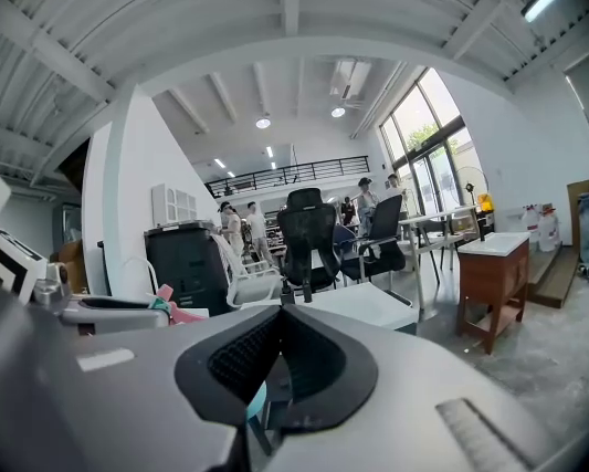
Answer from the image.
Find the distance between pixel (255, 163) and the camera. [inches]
247.8
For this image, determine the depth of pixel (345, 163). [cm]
629.2
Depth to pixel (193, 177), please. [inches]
139.4
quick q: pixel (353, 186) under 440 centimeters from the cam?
No
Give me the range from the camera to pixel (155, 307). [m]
0.128
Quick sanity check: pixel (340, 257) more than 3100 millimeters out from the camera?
No
